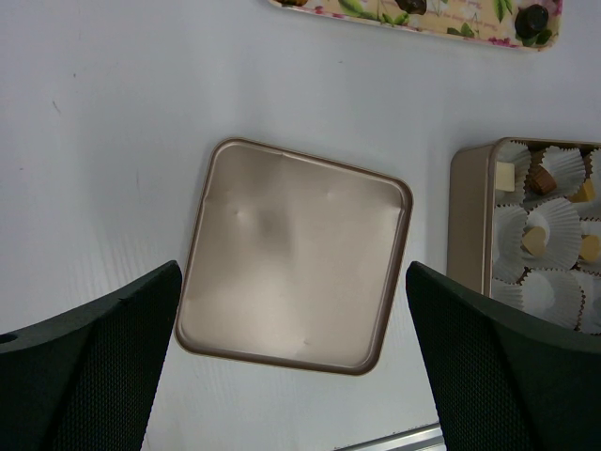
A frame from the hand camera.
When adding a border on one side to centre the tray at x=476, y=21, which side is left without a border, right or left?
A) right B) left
B
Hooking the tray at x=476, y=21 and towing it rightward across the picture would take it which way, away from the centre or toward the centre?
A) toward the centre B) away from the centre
B
